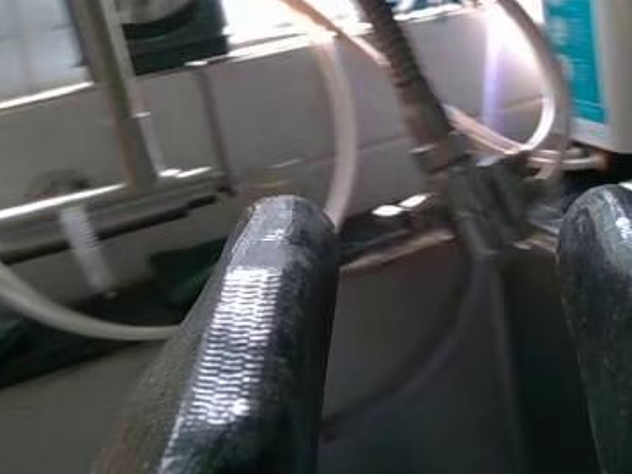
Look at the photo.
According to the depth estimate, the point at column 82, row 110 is 0.427 metres from the camera.
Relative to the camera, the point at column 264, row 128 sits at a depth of 0.439 metres.
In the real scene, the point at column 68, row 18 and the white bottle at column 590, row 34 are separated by 0.290 metres, point to point.
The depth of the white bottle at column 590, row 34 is 0.377 metres.
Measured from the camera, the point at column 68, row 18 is 0.391 metres away.
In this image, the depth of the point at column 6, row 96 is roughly 0.419 metres.
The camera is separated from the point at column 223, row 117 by 0.431 metres.
